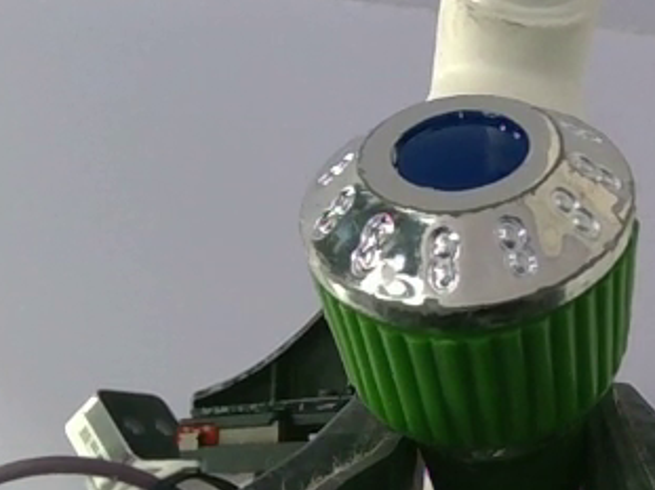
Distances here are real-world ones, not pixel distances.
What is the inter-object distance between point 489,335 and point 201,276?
635 mm

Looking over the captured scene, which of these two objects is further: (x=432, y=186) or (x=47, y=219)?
(x=47, y=219)

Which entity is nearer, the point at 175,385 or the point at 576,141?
the point at 576,141

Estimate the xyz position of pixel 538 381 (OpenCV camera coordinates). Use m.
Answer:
(0.023, 0.015, 0.096)

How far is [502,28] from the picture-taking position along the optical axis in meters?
0.181

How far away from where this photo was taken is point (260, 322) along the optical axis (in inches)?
27.51

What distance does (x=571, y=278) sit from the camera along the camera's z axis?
3.55 inches

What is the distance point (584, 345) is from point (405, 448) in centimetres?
2.9

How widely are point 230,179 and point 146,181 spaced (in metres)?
0.064

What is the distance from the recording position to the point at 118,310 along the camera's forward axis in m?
0.711

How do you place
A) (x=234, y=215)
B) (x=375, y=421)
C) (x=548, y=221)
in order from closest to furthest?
(x=548, y=221) → (x=375, y=421) → (x=234, y=215)

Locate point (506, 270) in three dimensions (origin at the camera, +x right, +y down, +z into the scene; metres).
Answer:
(0.018, 0.003, 0.091)

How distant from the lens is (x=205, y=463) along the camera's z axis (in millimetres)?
374

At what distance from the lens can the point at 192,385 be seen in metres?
0.683

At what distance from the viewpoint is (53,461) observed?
382 millimetres

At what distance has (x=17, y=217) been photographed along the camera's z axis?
0.749 metres

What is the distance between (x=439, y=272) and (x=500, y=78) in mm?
102

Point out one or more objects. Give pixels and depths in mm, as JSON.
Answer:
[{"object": "white fitting", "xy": [514, 13], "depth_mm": 179}]
